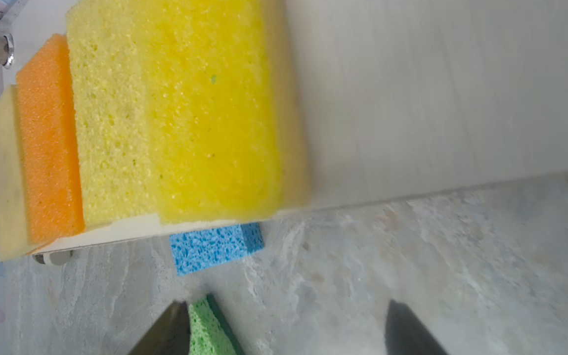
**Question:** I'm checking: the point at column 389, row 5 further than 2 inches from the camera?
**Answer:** Yes.

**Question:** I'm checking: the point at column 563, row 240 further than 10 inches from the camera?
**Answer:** No.

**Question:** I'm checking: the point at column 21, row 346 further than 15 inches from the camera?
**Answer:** Yes.

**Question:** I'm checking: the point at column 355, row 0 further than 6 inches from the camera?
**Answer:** No.

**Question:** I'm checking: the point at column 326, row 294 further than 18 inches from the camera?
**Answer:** No.

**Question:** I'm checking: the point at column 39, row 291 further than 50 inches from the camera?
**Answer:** No.

